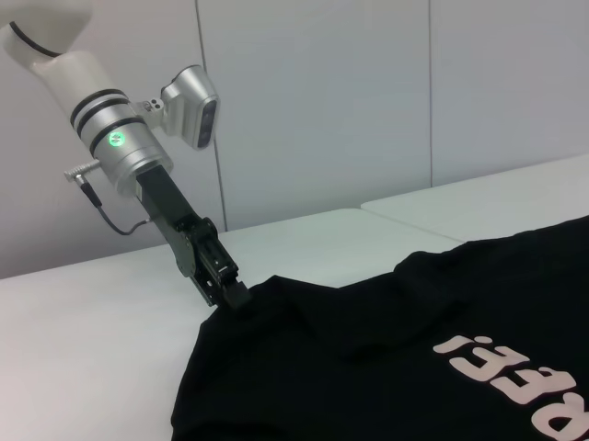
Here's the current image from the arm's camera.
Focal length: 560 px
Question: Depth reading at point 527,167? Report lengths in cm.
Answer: Roughly 108.9cm

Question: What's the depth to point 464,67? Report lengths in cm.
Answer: Roughly 100.0cm

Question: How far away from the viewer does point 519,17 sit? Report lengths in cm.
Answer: Roughly 101.5cm

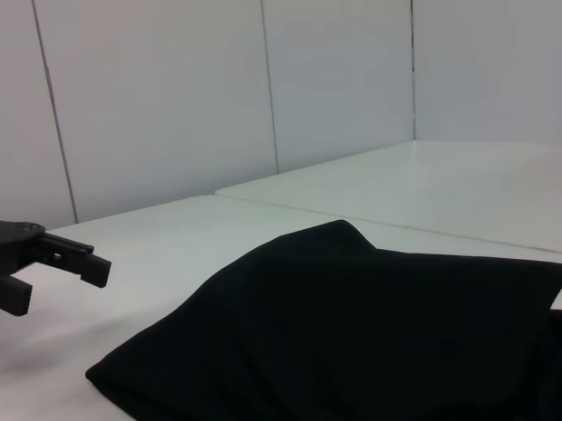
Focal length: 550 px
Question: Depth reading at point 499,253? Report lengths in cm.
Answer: Roughly 51.3cm

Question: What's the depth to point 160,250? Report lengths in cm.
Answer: Roughly 63.4cm

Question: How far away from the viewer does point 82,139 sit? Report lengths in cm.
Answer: Roughly 85.9cm

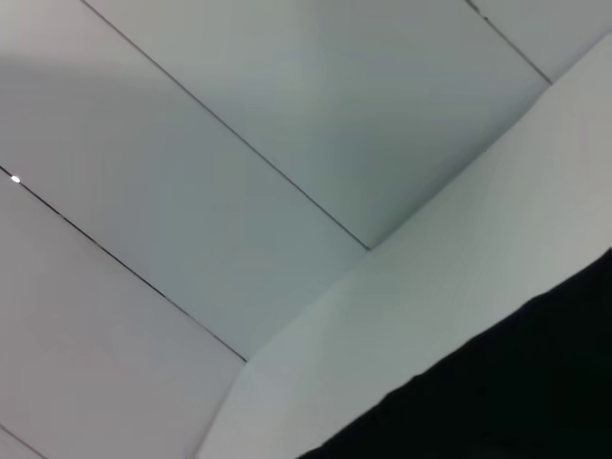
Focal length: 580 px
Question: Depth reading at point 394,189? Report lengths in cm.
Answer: Roughly 95.9cm

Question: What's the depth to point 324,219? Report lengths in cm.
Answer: Roughly 101.3cm

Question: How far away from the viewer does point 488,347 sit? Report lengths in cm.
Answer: Roughly 49.5cm

